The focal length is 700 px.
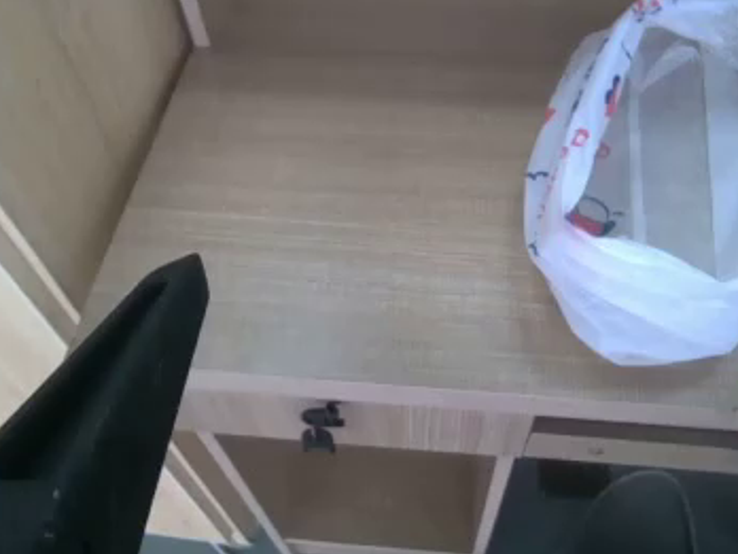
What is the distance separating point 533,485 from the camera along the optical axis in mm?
1135

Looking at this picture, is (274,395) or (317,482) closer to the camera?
(274,395)

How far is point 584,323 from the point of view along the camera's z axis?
44.1cm

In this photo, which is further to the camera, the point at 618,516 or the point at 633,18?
the point at 618,516

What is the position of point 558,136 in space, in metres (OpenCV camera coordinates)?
(0.129, -0.094, 0.482)

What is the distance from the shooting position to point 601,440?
1.772 feet

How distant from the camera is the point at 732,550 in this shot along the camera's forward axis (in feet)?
3.473

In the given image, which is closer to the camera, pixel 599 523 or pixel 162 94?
pixel 162 94

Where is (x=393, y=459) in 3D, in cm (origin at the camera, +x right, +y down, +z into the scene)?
(3.5, 27.3, 104.6)

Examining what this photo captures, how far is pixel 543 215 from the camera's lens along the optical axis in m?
0.435

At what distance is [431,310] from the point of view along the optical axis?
492 millimetres

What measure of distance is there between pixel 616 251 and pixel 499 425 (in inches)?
7.39

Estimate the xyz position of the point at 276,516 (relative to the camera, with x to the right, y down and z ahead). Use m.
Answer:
(-0.121, 0.315, 0.924)

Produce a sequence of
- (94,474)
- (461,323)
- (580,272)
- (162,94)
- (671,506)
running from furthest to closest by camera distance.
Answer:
(671,506) > (162,94) > (461,323) > (580,272) > (94,474)

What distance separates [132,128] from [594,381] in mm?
413

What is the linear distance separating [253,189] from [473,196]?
17.2cm

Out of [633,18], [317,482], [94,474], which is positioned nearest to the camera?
[94,474]

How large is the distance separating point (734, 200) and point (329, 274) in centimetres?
31.1

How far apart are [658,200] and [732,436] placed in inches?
7.31

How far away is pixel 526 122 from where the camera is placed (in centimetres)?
60.0

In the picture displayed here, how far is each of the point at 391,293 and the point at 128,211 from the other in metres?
0.215

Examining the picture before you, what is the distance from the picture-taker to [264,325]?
490mm

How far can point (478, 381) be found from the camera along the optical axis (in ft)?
1.503
